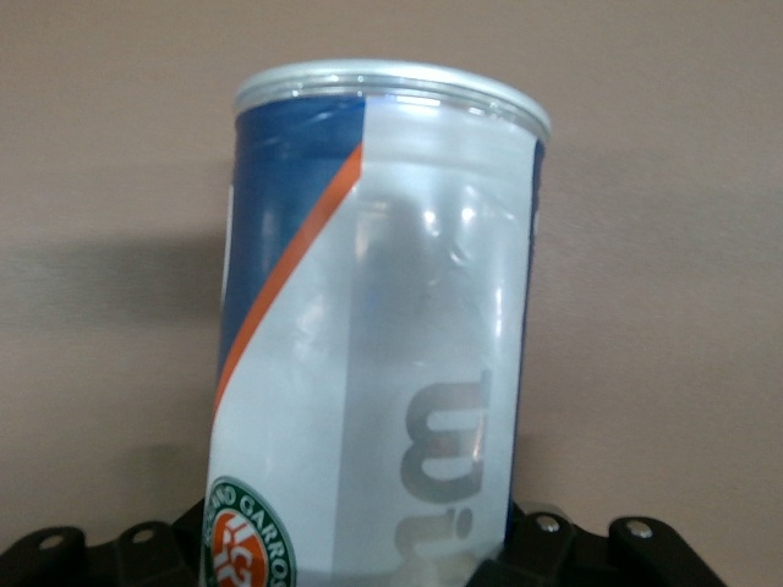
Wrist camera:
1. Please tell me if, in the camera image, the end effector must shift up or down to be aimed at the can.
up
2. Find the left/right offset of the can relative to the tips of the gripper. No need to be exact.
7mm to the right
